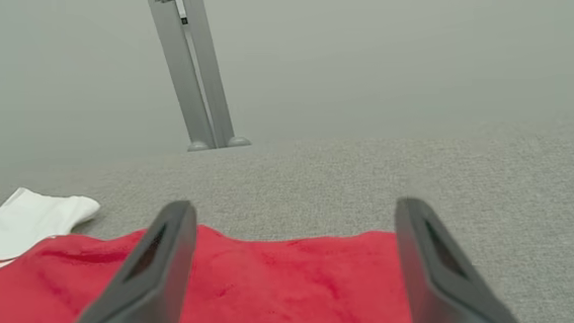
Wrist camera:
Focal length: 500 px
[request] In three-dimensional space, how far apart are the point at (x=381, y=116) and the point at (x=52, y=0), in mm? Format: JSON
[reply] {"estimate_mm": 528}
[request] In three-dimensional space, how far apart are the point at (x=569, y=89) and the point at (x=124, y=312), in mm? Format: JSON
[reply] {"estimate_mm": 819}
[request] In three-dimensional space, how far apart are the point at (x=496, y=181) and the point at (x=233, y=291), in mm? Format: JSON
[reply] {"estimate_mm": 206}
[request] What's the camera's distance to the point at (x=52, y=0), in mm? Format: JSON
[reply] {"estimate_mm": 740}
